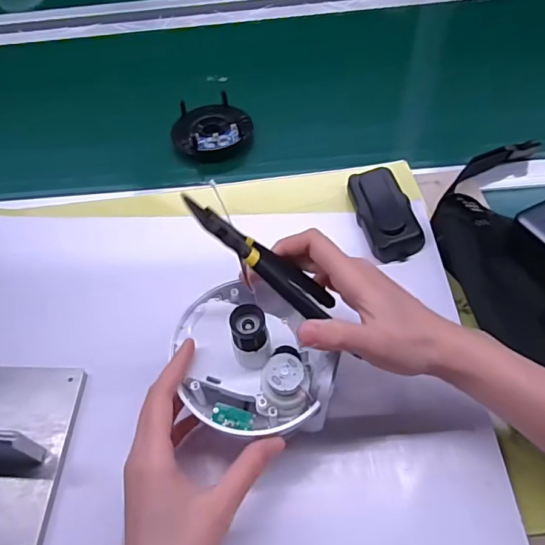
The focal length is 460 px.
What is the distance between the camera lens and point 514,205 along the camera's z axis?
19.49 inches

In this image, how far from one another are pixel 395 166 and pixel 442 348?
0.268 meters

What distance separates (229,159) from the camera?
22.68 inches

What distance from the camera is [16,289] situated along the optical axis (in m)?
0.469

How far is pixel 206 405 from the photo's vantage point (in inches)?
13.58

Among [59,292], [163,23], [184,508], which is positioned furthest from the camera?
[163,23]

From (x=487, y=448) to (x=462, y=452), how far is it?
18 millimetres

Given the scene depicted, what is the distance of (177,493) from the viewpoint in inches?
11.45

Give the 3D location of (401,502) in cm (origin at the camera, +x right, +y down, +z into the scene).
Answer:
(8.7, 15.7, 35.2)

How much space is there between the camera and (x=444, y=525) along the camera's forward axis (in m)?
0.342

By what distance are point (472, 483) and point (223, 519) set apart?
177 mm

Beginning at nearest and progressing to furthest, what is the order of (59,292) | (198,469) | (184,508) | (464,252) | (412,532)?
1. (184,508)
2. (412,532)
3. (198,469)
4. (464,252)
5. (59,292)

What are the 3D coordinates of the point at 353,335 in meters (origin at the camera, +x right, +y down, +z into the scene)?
(0.047, 0.036, 0.289)

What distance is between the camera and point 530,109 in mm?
892

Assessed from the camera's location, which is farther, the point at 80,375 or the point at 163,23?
the point at 163,23

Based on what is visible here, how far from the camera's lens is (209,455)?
0.385m

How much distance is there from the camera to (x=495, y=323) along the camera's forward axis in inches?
15.83

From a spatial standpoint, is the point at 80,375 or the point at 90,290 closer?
the point at 80,375

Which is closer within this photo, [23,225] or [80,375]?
[80,375]

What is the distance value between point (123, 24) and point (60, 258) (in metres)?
0.523

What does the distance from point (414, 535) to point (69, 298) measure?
375 mm

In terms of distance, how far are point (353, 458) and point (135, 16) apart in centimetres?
81.0

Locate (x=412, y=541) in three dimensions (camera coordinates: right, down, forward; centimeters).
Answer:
(9.1, 17.6, 34.1)
